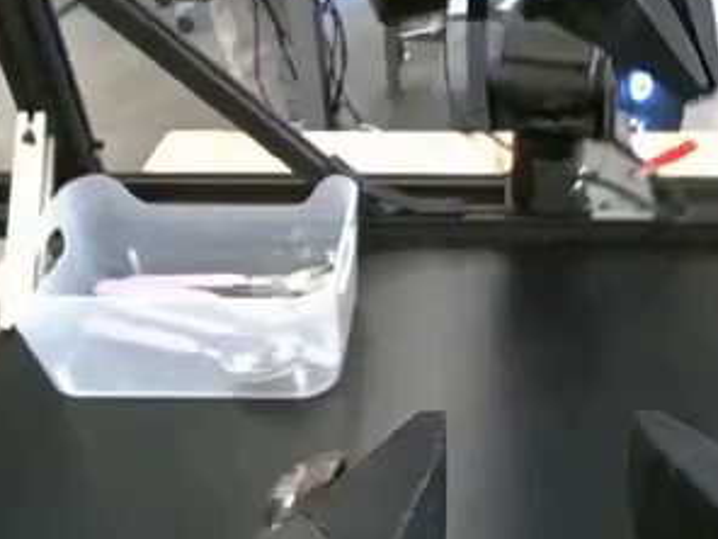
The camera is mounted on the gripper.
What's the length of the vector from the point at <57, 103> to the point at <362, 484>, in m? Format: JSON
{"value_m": 0.568}
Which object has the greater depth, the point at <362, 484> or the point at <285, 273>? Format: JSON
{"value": "point at <285, 273>"}
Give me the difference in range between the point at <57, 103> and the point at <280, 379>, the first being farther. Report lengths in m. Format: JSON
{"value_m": 0.109}
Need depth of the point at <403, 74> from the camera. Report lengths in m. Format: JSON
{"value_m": 2.910}
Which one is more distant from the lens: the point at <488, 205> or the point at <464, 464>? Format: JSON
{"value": "point at <488, 205>"}
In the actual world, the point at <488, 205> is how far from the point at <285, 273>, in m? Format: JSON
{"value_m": 0.174}
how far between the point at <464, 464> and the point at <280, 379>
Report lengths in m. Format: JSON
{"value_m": 0.124}
